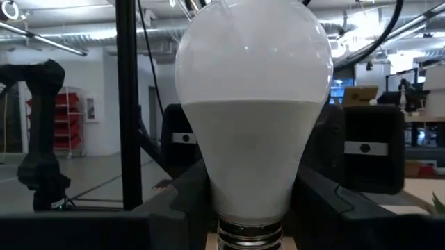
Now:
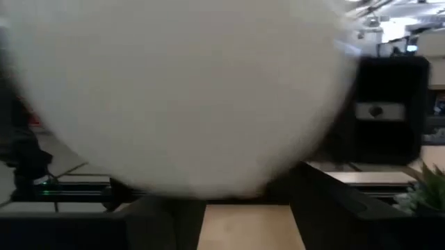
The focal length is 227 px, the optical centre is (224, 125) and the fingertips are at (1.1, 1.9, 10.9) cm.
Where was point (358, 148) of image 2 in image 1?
[352, 178]
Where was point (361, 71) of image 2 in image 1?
[348, 117]
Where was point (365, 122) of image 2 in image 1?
[354, 155]
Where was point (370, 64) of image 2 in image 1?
[354, 112]
